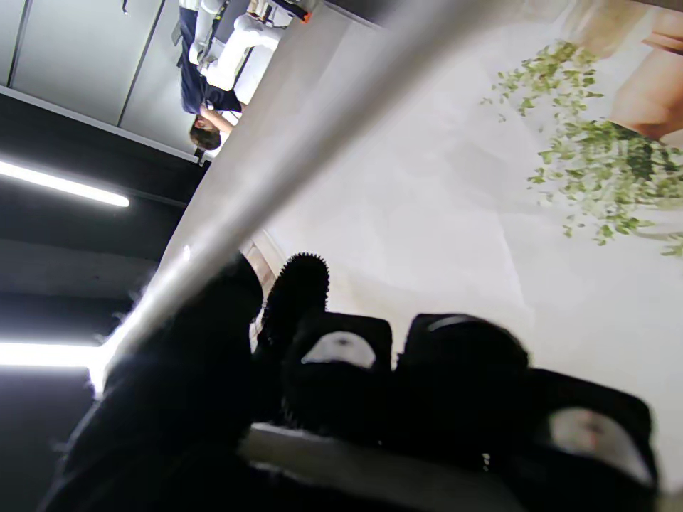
Q: Compared to the spot at 600,432, how much farther from the lens is the spot at 364,122?
A: approx. 55.0 cm
Q: Compared to the spot at 573,385, how much farther from the lens is the spot at 447,198?
A: approx. 42.3 cm
Q: Compared to the spot at 356,338, how much farther from the lens is the spot at 554,158?
A: approx. 33.5 cm
Q: Taking depth into account, what's the distance between the spot at 356,338 and the spot at 600,432?
A: approx. 5.4 cm
